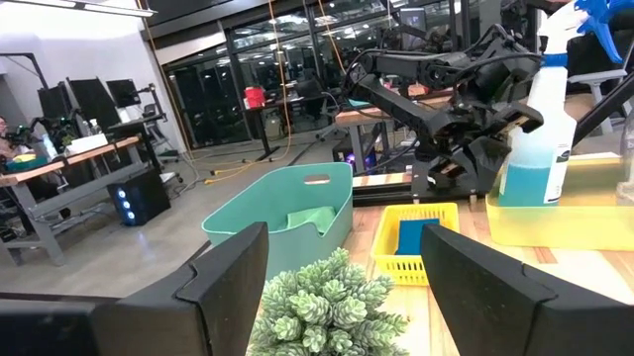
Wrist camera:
Operator: does the tool need to go right to center on the blue sponge @ (410, 231)
Yes or no?
Robot: Yes.
Operator: how should u move the fingers to reach the basket @ (403, 267) (side, height, depth)
Robot: 4.0 inches right, 7.7 inches down, 10.3 inches forward.
Operator: How far must the jaws travel forward to reach the level of the blue sponge @ (410, 231)?
Robot: Roughly 14.1 inches.
